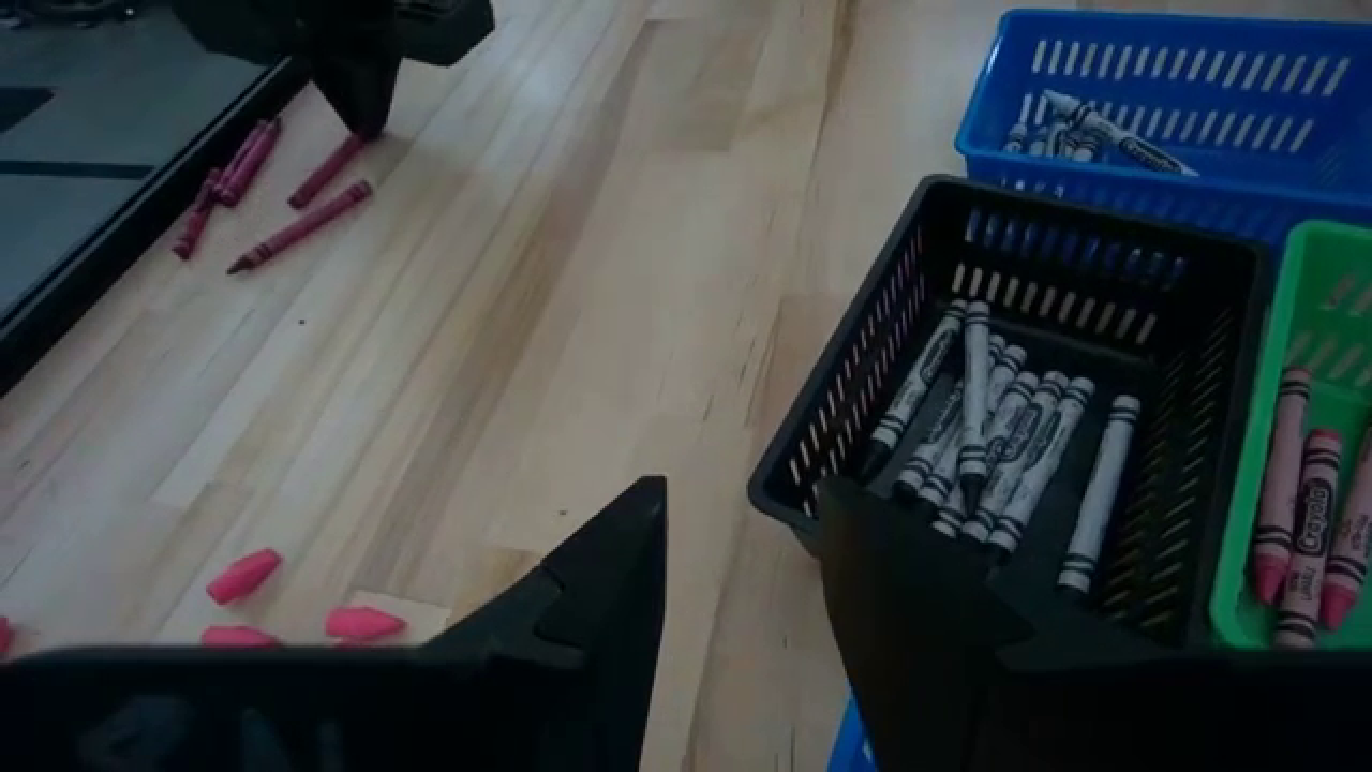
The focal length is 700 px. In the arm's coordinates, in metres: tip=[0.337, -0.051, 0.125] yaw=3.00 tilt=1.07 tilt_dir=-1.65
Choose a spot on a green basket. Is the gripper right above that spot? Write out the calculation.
Green basket: at (1321, 303)
Going straight down, the gripper lands at: (781, 738)
Gap right in the picture ≈ 0.188 m
Gap up in the picture ≈ 0.113 m
Picture right, in the arm's axes = (cos(yaw), sin(yaw)) = (cos(3.00), sin(3.00)) = (-0.990, 0.141)
Picture up, in the arm's axes = (-sin(yaw), cos(yaw)) = (-0.141, -0.990)
Move = gap right · picture right + gap up · picture up = 0.188 · (-0.990, 0.141) + 0.113 · (-0.141, -0.990) = (-0.202, -0.085) m
Target = tip + move = (0.337, -0.051) + (-0.202, -0.085) = (0.135, -0.136) m
Length of the move = √((-0.202)² + (-0.085)²) = 0.219 m
Lined up (within 0.02 m)? 0.219 ≥ 0.02, so no
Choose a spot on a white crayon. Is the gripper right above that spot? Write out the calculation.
White crayon: at (1098, 502)
Going straight down, the gripper lands at: (781, 738)
Gap right in the picture ≈ 0.107 m
Gap up in the picture ≈ 0.061 m
Picture right, in the arm's axes = (cos(yaw), sin(yaw)) = (cos(3.00), sin(3.00)) = (-0.990, 0.141)
Picture up, in the arm's axes = (-sin(yaw), cos(yaw)) = (-0.141, -0.990)
Move = gap right · picture right + gap up · picture up = 0.107 · (-0.990, 0.141) + 0.061 · (-0.141, -0.990) = (-0.115, -0.045) m
Target = tip + move = (0.337, -0.051) + (-0.115, -0.045) = (0.222, -0.096) m
Length of the move = √((-0.115)² + (-0.045)²) = 0.123 m
Lined up (within 0.02 m)? 0.123 ≥ 0.02, so no
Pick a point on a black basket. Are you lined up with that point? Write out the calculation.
Black basket: at (1126, 297)
Going straight down, the gripper lands at: (781, 738)
Gap right in the picture ≈ 0.138 m
Gap up in the picture ≈ 0.133 m
Picture right, in the arm's axes = (cos(yaw), sin(yaw)) = (cos(3.00), sin(3.00)) = (-0.990, 0.141)
Picture up, in the arm's axes = (-sin(yaw), cos(yaw)) = (-0.141, -0.990)
Move = gap right · picture right + gap up · picture up = 0.138 · (-0.990, 0.141) + 0.133 · (-0.141, -0.990) = (-0.155, -0.112) m
Target = tip + move = (0.337, -0.051) + (-0.155, -0.112) = (0.182, -0.163) m
Length of the move = √((-0.155)² + (-0.112)²) = 0.191 m
Lined up (within 0.02 m)? 0.191 ≥ 0.02, so no
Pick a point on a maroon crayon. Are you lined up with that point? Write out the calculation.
Maroon crayon: at (359, 191)
Going straight down, the gripper lands at: (781, 738)
Gap right in the picture ≈ -0.223 m
Gap up in the picture ≈ 0.302 m
Picture right, in the arm's axes = (cos(yaw), sin(yaw)) = (cos(3.00), sin(3.00)) = (-0.990, 0.141)
Picture up, in the arm's axes = (-sin(yaw), cos(yaw)) = (-0.141, -0.990)
Move = gap right · picture right + gap up · picture up = -0.223 · (-0.990, 0.141) + 0.302 · (-0.141, -0.990) = (0.178, -0.330) m
Target = tip + move = (0.337, -0.051) + (0.178, -0.330) = (0.515, -0.381) m
Length of the move = √(0.178² + (-0.330)²) = 0.375 m
Lined up (within 0.02 m)? 0.375 ≥ 0.02, so no
